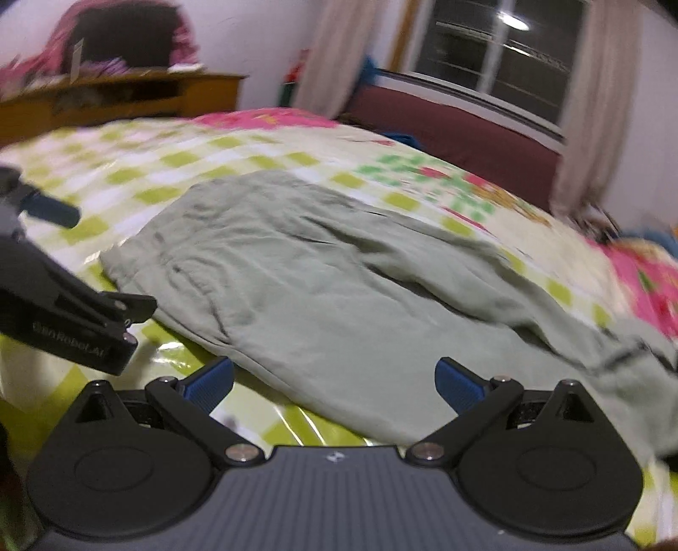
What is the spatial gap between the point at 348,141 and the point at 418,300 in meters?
0.773

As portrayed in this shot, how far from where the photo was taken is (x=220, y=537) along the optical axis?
33 mm

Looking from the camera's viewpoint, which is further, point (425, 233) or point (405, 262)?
point (425, 233)

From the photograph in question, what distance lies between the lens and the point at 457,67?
1.863 meters

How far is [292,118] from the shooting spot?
42.97 inches

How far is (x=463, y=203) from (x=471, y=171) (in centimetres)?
144.0

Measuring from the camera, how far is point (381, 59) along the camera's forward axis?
6.441 feet

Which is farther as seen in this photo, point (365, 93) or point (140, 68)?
point (365, 93)

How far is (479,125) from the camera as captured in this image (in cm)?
172.7

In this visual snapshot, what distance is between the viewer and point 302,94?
2114mm

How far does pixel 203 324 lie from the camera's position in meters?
0.184

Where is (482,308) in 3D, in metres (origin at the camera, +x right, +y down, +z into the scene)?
(0.141, 0.024, 0.273)

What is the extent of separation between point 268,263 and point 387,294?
4.12 inches

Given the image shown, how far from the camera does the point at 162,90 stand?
1.133 metres

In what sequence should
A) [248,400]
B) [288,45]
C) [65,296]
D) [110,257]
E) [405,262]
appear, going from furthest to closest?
[288,45]
[405,262]
[110,257]
[248,400]
[65,296]

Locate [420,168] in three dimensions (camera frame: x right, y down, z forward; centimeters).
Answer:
(26.6, -34.6, 88.6)

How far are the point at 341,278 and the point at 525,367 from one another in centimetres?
18.2

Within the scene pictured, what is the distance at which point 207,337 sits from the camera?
17.6cm

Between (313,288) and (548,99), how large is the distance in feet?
8.019

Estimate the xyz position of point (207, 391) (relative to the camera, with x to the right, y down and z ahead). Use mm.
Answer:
(-42, 37, 97)

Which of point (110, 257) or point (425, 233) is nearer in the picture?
point (110, 257)

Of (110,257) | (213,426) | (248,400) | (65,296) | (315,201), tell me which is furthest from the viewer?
(315,201)

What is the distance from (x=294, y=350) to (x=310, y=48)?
2529 mm
